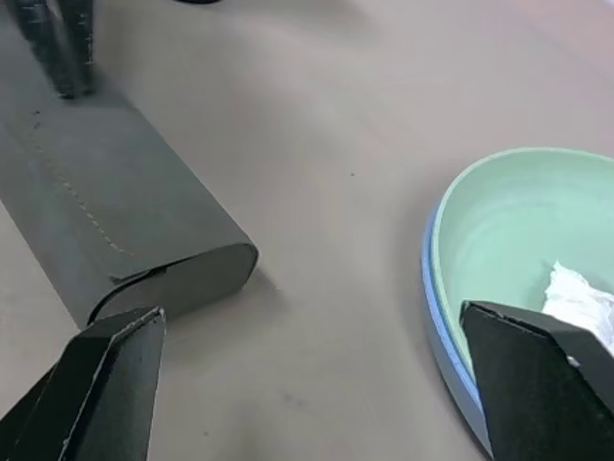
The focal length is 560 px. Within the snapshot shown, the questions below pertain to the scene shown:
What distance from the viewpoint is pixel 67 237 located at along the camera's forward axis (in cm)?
14.9

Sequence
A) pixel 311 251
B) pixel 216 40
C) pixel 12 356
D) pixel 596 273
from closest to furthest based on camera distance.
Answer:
pixel 12 356 → pixel 311 251 → pixel 596 273 → pixel 216 40

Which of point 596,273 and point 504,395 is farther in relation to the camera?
point 596,273

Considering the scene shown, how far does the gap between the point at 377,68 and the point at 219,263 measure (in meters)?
0.21

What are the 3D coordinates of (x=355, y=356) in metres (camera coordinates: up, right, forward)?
(-0.042, 0.016, 0.187)

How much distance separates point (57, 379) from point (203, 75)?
22.5 centimetres

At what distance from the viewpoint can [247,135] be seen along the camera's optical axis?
250 mm

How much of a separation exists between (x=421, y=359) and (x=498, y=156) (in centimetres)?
9.6

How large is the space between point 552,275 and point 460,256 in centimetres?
3.7

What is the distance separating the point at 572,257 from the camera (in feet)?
0.82

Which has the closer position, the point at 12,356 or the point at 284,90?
the point at 12,356

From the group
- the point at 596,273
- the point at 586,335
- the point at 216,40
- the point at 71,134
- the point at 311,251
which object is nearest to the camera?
the point at 586,335

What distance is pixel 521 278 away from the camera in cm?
23.2

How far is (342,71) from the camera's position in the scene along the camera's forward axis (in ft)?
1.07

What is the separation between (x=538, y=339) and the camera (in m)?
0.08

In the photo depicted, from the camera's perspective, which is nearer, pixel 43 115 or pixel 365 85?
pixel 43 115

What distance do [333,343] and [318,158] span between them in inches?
3.90

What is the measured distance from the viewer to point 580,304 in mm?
218

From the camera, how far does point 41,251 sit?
160mm

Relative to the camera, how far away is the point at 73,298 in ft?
0.49

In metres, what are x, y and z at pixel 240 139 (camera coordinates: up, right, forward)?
(0.039, -0.030, 0.246)

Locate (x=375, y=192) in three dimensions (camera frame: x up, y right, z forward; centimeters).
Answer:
(1.7, 2.9, 25.4)

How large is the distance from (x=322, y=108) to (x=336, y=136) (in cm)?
2.3
